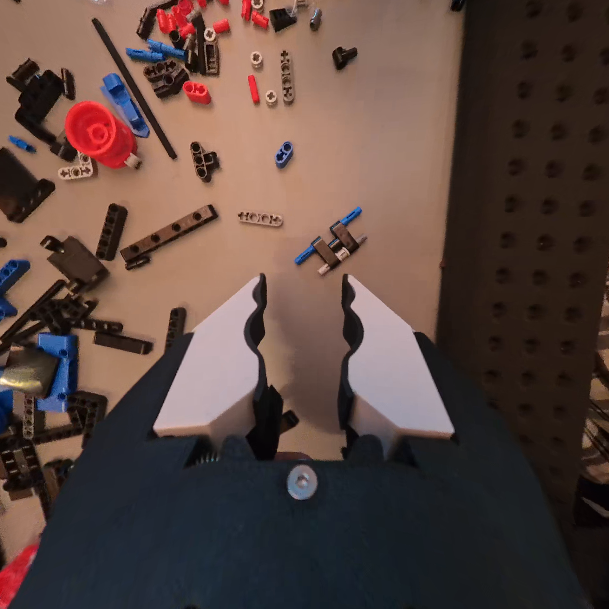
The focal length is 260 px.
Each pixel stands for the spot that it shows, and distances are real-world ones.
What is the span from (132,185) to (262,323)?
15.1 cm

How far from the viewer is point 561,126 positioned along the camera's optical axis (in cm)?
15.1

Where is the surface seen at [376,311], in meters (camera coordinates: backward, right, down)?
(-0.103, 0.029, 0.003)

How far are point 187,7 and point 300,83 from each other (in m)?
0.08

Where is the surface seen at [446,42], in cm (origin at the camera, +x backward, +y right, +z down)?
(-16.6, 9.2, -17.0)

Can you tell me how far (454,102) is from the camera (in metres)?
0.17

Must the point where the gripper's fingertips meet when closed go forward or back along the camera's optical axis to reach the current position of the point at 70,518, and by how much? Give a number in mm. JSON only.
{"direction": "back", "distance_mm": 104}

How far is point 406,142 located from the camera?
0.17 metres

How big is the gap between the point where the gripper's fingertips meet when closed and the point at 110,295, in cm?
14.3

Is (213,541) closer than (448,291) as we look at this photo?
Yes

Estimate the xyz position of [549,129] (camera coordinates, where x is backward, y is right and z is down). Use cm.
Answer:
(-15.1, 14.5, -10.4)

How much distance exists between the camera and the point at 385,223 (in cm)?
17.7

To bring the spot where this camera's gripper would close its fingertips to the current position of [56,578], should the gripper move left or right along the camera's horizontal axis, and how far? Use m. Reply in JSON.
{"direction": "left", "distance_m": 0.040}

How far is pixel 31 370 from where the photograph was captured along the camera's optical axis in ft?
0.58

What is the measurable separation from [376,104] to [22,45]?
235 millimetres

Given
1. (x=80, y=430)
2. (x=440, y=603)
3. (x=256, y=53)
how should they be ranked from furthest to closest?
(x=80, y=430) → (x=256, y=53) → (x=440, y=603)

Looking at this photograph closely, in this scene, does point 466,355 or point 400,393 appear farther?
point 466,355

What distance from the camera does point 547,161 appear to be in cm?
15.3

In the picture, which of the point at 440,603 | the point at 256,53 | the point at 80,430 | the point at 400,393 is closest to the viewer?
the point at 440,603

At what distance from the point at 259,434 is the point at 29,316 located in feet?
0.59

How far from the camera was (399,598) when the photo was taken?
0.04 m

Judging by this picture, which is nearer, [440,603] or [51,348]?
[440,603]

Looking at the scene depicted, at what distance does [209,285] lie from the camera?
0.18 meters

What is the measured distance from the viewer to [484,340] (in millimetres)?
164

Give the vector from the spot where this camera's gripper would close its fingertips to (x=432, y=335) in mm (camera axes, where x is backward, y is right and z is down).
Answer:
(-32, 92, 38)

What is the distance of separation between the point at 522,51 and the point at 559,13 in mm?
27

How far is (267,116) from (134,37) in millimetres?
99
